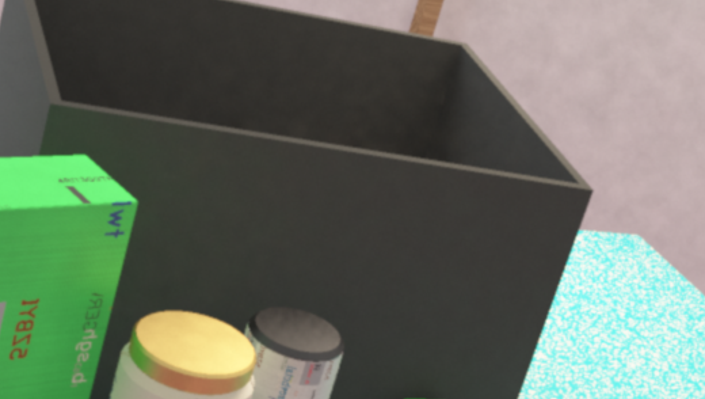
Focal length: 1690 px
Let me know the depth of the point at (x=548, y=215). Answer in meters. roughly 1.23 m
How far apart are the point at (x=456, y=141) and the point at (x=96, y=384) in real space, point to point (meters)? roughly 0.42 m
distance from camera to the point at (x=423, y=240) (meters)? roughly 1.21 m
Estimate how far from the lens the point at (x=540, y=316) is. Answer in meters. roughly 1.27 m
